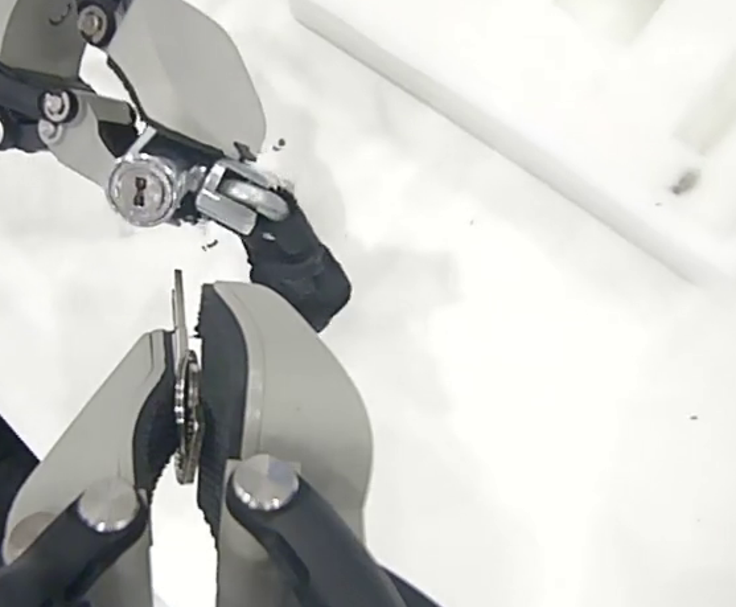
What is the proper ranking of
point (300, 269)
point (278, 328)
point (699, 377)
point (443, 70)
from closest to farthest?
point (278, 328), point (300, 269), point (443, 70), point (699, 377)

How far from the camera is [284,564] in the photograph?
0.08m

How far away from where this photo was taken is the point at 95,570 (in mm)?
72

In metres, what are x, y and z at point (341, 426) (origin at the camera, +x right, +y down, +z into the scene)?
(-0.004, 0.019, 0.099)

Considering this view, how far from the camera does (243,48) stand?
1.419 feet

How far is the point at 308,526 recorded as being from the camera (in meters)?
0.08

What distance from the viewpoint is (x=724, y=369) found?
0.43m

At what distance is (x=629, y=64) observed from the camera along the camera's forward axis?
0.40 metres

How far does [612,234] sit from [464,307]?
0.10m

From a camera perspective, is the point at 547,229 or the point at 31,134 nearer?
the point at 31,134

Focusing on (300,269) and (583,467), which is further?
(583,467)

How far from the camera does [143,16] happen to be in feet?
0.51

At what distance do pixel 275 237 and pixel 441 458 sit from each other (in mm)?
285

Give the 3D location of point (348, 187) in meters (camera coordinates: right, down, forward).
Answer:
(-0.015, -0.077, 0.433)

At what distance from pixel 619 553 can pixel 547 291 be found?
0.17 m

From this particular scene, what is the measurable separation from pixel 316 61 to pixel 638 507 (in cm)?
35.2

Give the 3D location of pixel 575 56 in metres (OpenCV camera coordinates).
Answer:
(0.116, -0.142, 0.401)

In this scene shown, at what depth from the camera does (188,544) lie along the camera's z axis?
0.44 meters

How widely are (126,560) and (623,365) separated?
0.40 m

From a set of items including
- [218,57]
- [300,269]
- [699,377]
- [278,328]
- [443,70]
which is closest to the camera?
[278,328]

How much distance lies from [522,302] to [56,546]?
1.262ft

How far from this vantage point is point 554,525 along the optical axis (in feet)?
1.41
